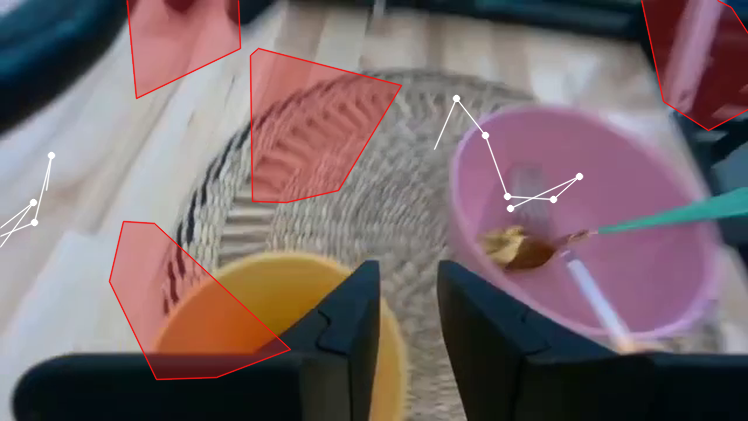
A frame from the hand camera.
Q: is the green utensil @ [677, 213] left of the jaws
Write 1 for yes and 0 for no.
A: 0
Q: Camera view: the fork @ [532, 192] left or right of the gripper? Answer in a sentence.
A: Measured against the claw, the fork @ [532, 192] lies right.
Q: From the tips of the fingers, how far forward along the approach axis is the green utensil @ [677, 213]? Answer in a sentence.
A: The fingertips would draw level with the green utensil @ [677, 213] after a forward move of 11.2 cm.
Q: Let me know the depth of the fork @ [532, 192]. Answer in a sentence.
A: The camera sees the fork @ [532, 192] at a depth of 27.9 cm.
